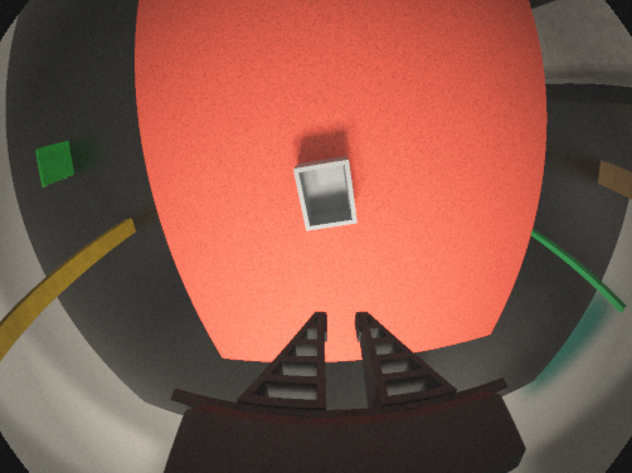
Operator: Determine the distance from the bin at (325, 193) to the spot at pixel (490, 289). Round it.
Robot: about 53 centimeters
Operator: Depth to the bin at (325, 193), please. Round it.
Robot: about 41 centimeters
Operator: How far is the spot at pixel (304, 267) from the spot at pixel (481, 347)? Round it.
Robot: about 265 centimeters
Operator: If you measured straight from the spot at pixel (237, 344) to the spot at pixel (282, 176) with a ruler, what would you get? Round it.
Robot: about 51 centimeters
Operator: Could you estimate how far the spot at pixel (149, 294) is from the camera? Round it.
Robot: about 168 centimeters
